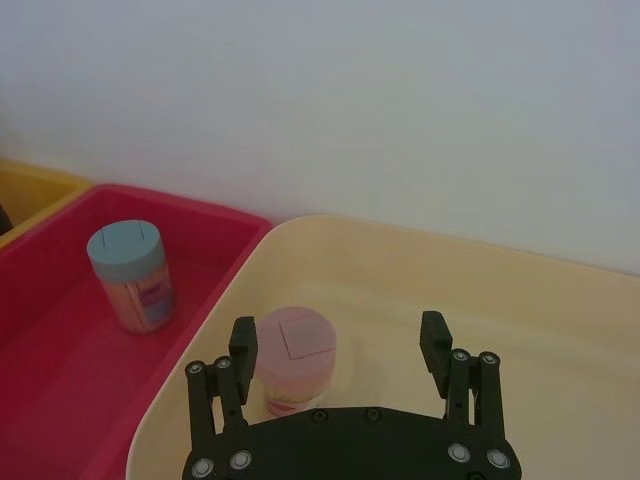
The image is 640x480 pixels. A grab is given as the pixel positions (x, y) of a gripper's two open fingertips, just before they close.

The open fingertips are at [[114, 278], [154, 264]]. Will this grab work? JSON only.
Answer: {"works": false, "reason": "too_narrow"}

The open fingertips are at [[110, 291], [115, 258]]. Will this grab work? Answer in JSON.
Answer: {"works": false, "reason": "too_narrow"}

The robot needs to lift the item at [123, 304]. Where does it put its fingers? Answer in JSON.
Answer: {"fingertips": [[84, 289], [180, 255]]}

